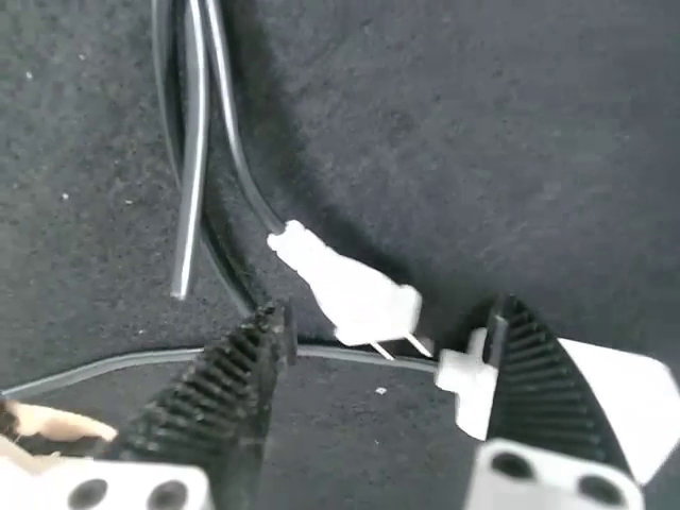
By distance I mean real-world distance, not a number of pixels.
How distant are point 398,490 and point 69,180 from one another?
15.0 cm

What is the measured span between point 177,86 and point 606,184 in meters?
0.102

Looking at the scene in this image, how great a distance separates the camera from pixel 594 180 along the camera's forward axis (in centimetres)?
11.3

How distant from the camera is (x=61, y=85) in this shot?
116 mm

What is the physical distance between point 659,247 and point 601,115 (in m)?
0.038

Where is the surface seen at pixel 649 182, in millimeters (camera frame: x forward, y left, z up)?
(112, -73, 15)

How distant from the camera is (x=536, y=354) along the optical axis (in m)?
0.102

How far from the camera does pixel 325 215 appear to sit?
0.125m

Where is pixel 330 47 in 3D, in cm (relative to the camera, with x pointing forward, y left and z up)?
(10.5, 0.1, 4.4)

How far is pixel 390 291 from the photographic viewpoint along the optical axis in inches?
4.98

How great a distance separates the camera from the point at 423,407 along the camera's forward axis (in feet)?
0.508

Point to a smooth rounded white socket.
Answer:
(600, 388)

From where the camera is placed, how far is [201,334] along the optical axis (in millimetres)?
150

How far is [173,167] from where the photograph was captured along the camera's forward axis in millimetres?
122

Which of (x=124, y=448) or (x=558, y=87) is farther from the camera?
(x=558, y=87)

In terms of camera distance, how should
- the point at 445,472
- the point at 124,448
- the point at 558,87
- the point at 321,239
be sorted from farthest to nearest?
the point at 445,472, the point at 321,239, the point at 558,87, the point at 124,448

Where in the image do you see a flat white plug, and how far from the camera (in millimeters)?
(345, 288), 125 millimeters

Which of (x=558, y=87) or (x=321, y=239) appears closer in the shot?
(x=558, y=87)

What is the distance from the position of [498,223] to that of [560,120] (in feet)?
0.090
